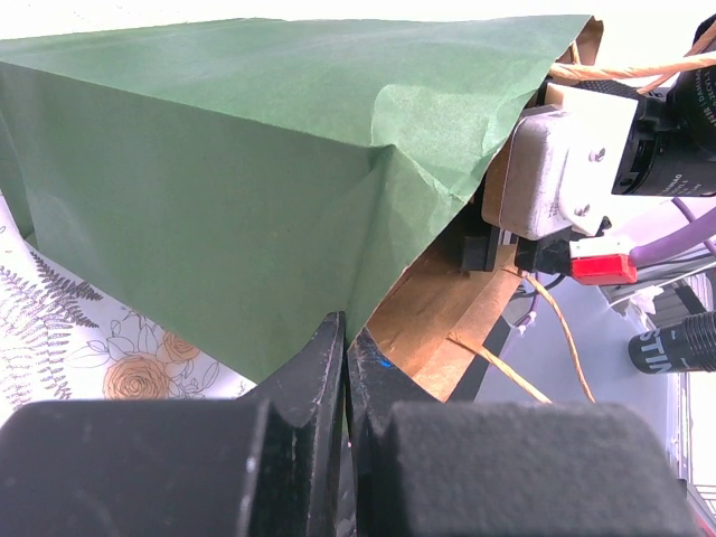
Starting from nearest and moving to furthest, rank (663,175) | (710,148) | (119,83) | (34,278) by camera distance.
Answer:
(119,83), (710,148), (663,175), (34,278)

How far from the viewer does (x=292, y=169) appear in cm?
12.6

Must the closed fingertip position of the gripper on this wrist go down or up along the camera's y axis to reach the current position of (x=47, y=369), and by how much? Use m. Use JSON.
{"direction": "down", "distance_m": 0.039}

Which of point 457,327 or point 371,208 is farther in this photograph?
point 457,327

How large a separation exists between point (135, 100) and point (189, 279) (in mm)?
67

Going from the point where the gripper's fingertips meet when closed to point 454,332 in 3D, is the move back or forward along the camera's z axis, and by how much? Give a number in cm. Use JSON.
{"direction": "forward", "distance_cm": 4.8}

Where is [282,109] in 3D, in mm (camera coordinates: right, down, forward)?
(-19, -47, 126)

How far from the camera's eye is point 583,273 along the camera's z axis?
0.506 feet

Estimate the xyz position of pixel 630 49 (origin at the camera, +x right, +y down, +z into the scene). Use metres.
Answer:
(0.393, -0.312, 0.606)

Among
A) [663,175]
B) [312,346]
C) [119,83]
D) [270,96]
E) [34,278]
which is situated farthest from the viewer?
[34,278]

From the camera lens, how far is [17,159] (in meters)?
0.23

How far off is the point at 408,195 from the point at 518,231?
0.220 feet

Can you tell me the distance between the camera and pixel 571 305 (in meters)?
0.67

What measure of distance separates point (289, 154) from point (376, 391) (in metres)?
0.07

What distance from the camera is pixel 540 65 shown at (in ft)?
0.41

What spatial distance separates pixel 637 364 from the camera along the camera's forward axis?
72.4 centimetres

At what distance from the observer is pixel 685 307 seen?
956 mm

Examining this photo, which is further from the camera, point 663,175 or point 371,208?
point 663,175

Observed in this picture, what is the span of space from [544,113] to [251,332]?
12.9 cm

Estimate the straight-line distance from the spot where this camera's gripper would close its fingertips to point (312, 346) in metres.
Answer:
0.04

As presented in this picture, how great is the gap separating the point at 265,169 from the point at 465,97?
60 mm

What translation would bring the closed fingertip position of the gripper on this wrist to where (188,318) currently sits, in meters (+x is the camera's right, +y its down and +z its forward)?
(-0.067, 0.001, 0.037)

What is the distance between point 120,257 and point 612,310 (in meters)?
0.79

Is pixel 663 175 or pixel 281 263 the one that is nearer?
pixel 281 263

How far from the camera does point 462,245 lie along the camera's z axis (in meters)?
0.22

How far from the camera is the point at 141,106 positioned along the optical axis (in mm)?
151

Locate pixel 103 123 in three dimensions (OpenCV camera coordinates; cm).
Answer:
(-9.4, -5.7, 16.6)
